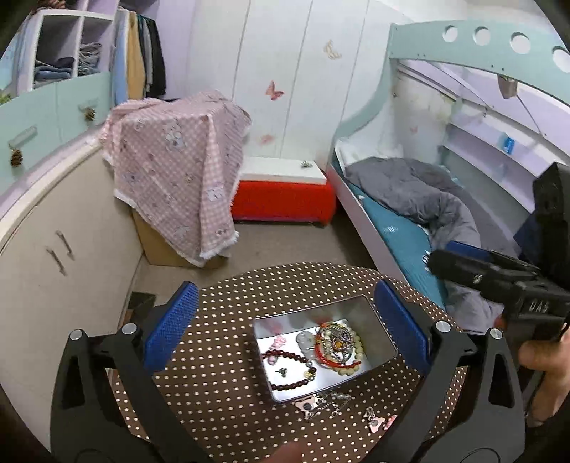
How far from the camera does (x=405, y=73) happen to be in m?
1.234

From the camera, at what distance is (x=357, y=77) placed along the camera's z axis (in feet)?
4.168

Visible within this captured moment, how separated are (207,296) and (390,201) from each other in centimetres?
111.4

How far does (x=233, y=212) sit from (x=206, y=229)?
1.836 feet

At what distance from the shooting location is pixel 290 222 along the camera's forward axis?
5.279 feet

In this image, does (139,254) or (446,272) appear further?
(139,254)

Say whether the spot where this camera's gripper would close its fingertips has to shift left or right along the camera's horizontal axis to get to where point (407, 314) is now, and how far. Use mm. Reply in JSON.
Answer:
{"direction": "right", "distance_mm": 51}

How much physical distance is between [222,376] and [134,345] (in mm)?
199

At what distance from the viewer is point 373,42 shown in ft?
3.589

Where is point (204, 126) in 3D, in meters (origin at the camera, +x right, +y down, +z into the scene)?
(-0.294, -0.339, 0.706)

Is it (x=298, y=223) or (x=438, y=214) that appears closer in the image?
(x=438, y=214)

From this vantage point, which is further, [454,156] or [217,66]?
[454,156]

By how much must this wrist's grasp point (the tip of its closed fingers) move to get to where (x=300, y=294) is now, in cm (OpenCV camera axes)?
(2.2, 7.5, 18.5)

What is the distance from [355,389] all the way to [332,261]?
1175mm

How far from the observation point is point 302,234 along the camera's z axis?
152.4 centimetres

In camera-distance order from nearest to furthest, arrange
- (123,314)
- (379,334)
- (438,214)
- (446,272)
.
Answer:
(446,272) → (379,334) → (123,314) → (438,214)

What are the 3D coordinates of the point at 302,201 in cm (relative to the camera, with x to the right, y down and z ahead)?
(10.4, -12.5, 142.9)

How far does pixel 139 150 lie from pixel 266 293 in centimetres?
78.1

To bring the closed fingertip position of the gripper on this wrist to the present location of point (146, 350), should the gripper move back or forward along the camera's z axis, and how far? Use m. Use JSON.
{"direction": "back", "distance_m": 0.075}

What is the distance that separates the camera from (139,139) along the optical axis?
676mm

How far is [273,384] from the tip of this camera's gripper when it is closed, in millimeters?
168

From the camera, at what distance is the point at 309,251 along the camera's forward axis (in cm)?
139.7

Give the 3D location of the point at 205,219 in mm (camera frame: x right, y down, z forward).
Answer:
(-318, -6, 826)

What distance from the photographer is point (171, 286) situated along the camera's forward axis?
101.4 centimetres

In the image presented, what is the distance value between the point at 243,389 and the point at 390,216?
3.585 feet

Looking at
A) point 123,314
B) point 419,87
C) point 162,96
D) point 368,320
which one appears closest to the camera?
point 368,320

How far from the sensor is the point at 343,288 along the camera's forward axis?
330 mm
